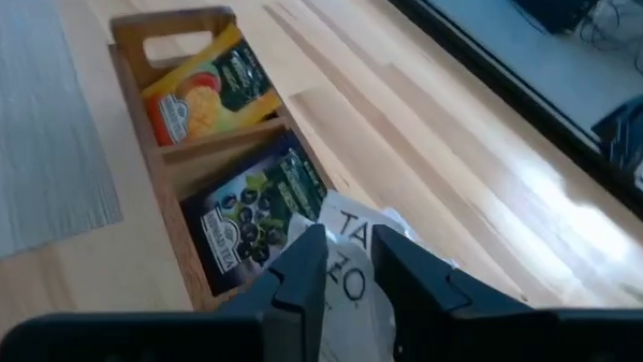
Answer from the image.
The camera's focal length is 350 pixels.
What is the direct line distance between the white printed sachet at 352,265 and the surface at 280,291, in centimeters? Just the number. 3.7
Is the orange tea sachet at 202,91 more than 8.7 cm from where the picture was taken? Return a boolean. true
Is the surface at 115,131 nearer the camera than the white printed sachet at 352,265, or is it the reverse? white printed sachet at 352,265
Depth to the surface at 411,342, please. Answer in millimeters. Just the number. 74
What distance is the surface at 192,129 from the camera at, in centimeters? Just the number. 19.2
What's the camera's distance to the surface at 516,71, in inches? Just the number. 12.5
